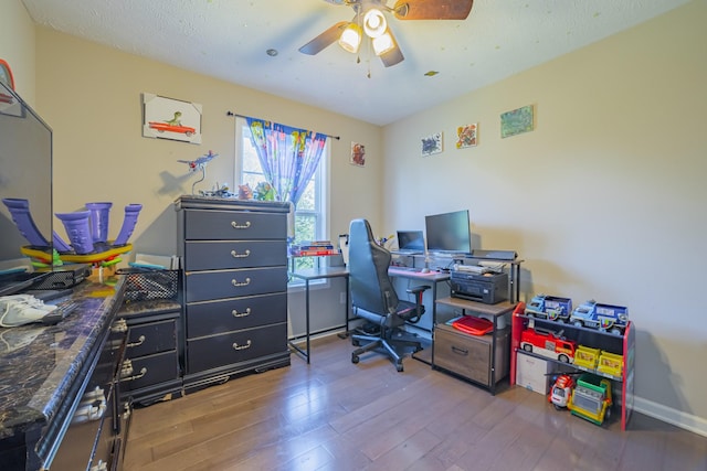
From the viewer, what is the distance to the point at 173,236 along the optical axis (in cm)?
248

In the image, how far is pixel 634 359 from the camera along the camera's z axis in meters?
1.97

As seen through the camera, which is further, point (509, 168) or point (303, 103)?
point (303, 103)

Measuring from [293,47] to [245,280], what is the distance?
1811mm

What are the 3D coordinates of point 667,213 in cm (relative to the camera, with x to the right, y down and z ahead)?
(198, -14, 187)

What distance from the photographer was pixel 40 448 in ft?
1.56

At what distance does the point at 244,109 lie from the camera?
2.81m

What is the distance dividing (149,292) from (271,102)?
2.04m

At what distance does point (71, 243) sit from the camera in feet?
5.57

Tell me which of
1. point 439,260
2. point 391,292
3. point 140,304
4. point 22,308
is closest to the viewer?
point 22,308

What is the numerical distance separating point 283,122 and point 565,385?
10.5 ft

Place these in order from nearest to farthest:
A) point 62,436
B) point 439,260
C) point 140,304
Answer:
point 62,436
point 140,304
point 439,260

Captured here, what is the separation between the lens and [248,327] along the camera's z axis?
235cm

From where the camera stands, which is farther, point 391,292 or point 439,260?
point 439,260

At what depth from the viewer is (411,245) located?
3264 millimetres

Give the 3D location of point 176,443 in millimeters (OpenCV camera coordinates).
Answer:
(-970, 1142, 1626)

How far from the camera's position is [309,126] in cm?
322

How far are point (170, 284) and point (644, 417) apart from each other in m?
3.31

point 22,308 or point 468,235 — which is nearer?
point 22,308

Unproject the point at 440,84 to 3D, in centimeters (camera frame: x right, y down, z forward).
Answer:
(80, -140, 276)

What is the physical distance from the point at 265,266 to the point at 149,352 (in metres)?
0.94

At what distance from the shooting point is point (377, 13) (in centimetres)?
156

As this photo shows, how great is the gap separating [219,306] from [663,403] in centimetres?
303
